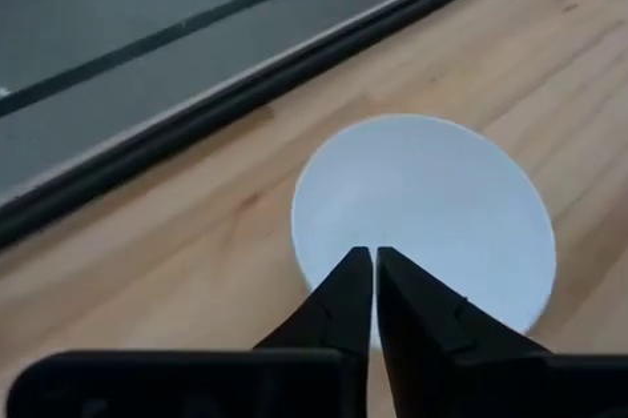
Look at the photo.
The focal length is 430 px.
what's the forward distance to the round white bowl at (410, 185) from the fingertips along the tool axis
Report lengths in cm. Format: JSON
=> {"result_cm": 19.7}
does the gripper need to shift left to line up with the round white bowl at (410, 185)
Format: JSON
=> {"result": false}
